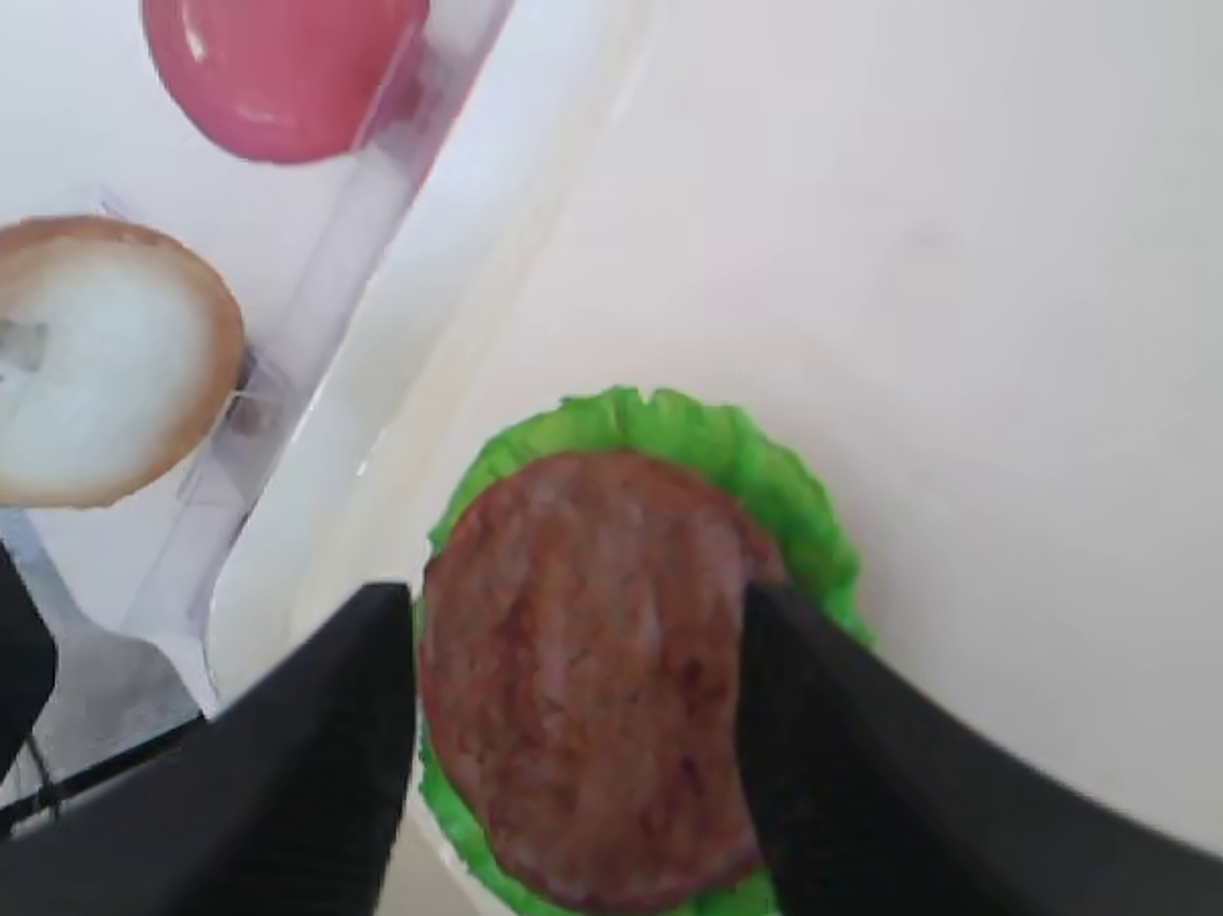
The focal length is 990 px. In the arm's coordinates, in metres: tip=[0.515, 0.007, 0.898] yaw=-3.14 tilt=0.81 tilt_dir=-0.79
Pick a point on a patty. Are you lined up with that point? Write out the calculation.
Patty: at (584, 592)
Where the gripper would land if lowered straight down: (888, 672)
Gap right in the image ≈ -0.055 m
Gap up in the image ≈ 0.016 m
Image right, in the arm's axes = (cos(yaw), sin(yaw)) = (cos(-3.14), sin(-3.14)) = (-1.000, -0.002)
Image up, in the arm's axes = (-sin(yaw), cos(yaw)) = (0.002, -1.000)
Move = gap right × image right + gap up × image up = -0.055 × (-1.000, -0.002) + 0.016 × (0.002, -1.000) = (0.055, -0.016) m
Target = tip + move = (0.515, 0.007) + (0.055, -0.016) = (0.570, -0.009) m
Length of the move = √(0.055² + (-0.016)²) = 0.057 m
Lined up (within 0.02 m)? 0.057 ≥ 0.02, so no
